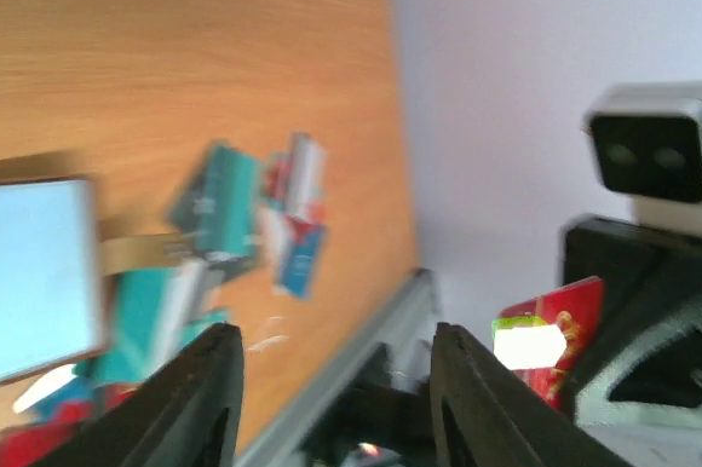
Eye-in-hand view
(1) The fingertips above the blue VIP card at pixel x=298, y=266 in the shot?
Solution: No.
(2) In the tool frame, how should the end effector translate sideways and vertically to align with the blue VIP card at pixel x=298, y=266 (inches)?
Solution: left by 1.6, down by 8.4
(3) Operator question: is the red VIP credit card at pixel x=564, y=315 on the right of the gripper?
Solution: Yes.
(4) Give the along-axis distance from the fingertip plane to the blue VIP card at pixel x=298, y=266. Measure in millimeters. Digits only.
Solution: 319
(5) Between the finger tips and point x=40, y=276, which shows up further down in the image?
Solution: The finger tips.
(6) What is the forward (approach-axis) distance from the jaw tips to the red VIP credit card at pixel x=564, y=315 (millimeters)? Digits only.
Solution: 48
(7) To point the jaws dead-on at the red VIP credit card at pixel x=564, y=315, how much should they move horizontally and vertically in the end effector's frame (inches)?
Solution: right by 2.9, down by 1.3
